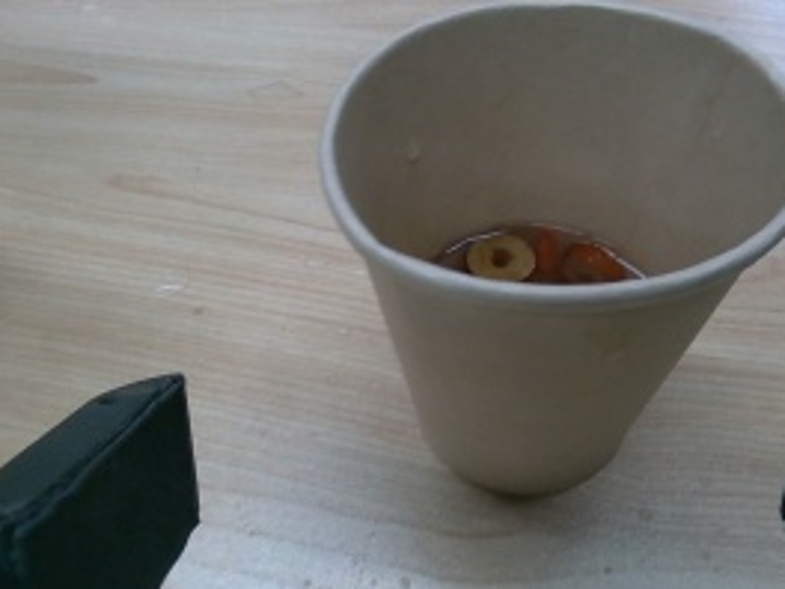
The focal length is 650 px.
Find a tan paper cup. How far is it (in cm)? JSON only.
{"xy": [590, 117], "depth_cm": 13.3}
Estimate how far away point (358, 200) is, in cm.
10.7
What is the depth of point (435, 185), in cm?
13.7
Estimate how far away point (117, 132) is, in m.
0.232
